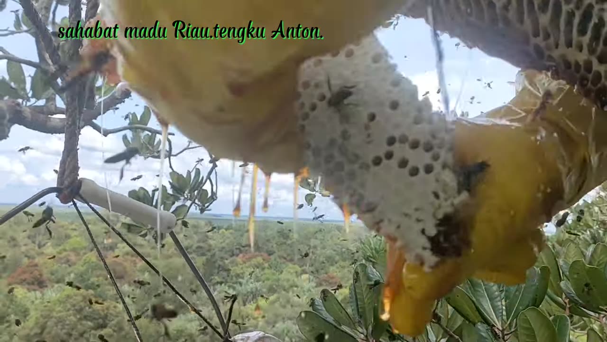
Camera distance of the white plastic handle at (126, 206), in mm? 722 mm
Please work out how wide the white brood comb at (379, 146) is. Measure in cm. 9.7 cm
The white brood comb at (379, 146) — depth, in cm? 51.1 cm
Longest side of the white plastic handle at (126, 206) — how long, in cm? 10.9 cm
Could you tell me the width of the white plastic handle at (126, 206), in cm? 2.0 cm
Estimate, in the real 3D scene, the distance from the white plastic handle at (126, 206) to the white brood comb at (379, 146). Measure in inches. 12.8 in
